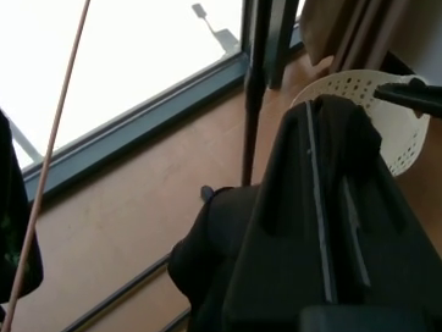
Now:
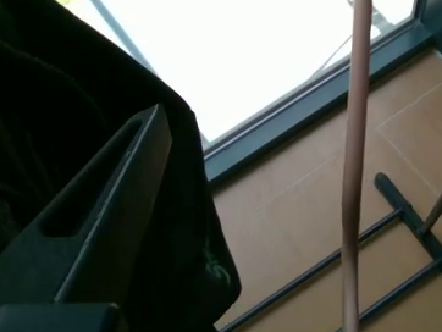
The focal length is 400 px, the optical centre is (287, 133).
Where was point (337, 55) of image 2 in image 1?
[172, 80]
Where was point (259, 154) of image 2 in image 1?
[90, 172]
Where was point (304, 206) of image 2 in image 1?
[135, 219]
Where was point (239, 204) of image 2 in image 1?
[68, 220]
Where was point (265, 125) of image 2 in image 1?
[98, 143]
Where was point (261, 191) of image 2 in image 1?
[91, 207]
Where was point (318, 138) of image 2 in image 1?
[151, 156]
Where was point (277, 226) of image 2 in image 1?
[106, 240]
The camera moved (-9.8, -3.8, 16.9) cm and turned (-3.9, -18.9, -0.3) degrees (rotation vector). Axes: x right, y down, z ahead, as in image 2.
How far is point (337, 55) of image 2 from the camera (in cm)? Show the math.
Same point in image 1: (172, 80)
Lens distortion: small
With the camera's turn undone = (172, 80) rotated by (3.9, 18.9, 0.3) degrees = (307, 54)
Shift in x = 307 - 337 = -30 px
Pixels from centre = 307 - 287 = 20 px
Depth = (focal length * move right - pixels from centre * move ahead) / shift = (400 * (-9.8) - 20 * 16.9) / (-30) = (-3920 - 338) / (-30) = -4258 / (-30) = 141.9 cm
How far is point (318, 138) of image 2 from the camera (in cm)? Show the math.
Same point in image 1: (151, 156)
Lens distortion: small
With the camera's turn undone = (151, 156) rotated by (3.9, 18.9, 0.3) degrees = (288, 128)
Shift in x = 288 - 318 = -30 px
Pixels from centre = 288 - 287 = 1 px
Depth = (focal length * move right - pixels from centre * move ahead) / shift = (400 * (-9.8) - 1 * 16.9) / (-30) = (-3920 - 16.9) / (-30) = -3936.9 / (-30) = 131.2 cm
